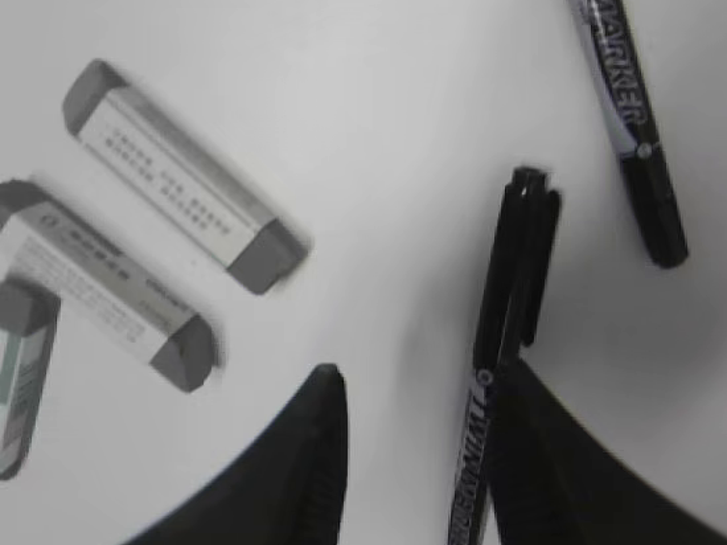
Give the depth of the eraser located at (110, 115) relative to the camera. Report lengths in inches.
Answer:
5.7 inches
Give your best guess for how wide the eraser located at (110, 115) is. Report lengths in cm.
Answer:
1.7 centimetres
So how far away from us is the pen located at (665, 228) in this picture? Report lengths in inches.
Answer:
5.8 inches
